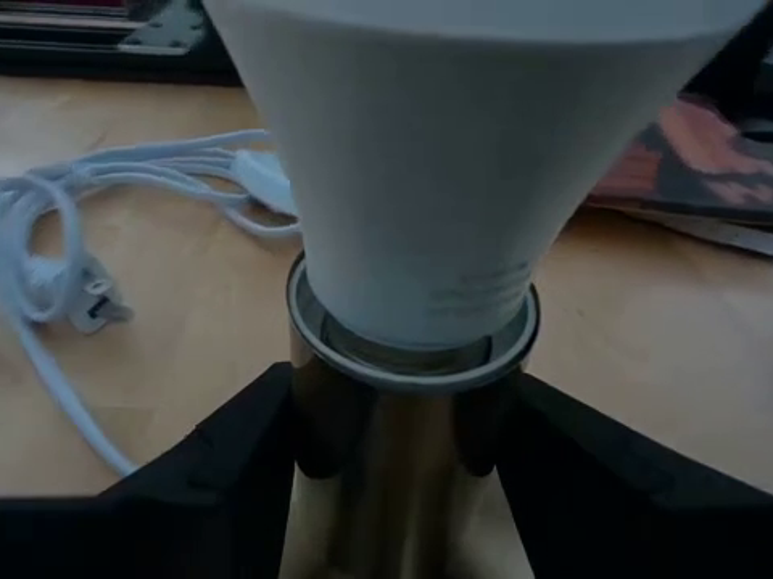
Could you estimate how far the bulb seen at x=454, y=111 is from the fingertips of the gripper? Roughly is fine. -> around 74 millimeters
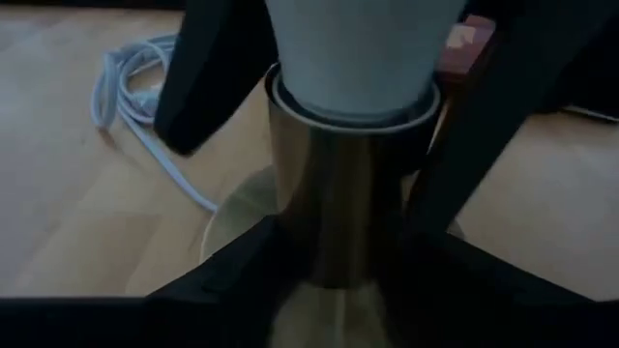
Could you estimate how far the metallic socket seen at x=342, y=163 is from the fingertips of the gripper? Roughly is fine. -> around 45 millimeters
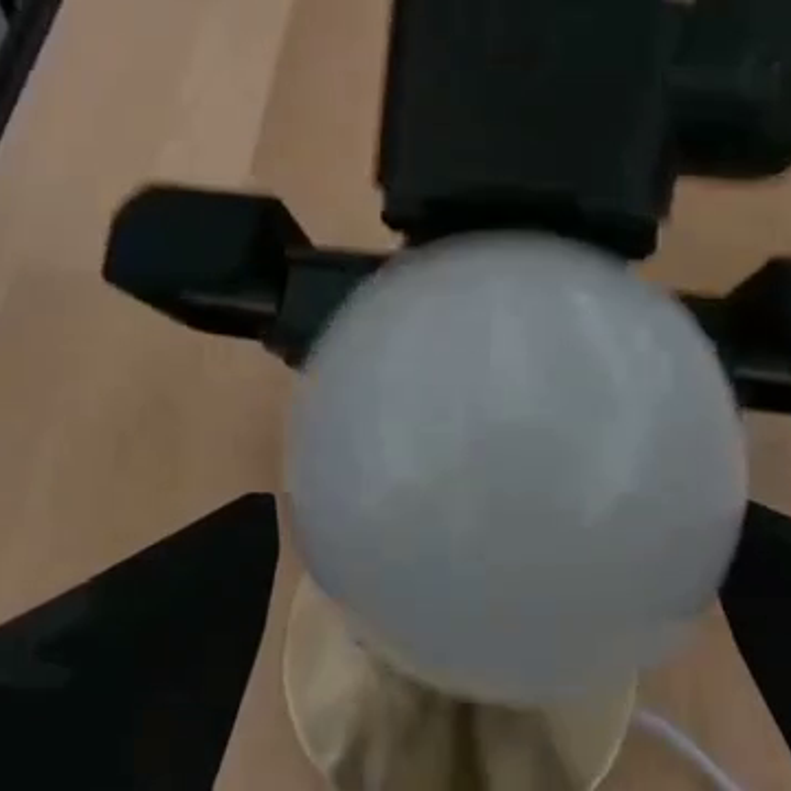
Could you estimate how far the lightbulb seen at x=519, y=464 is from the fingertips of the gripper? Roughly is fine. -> around 26 millimeters
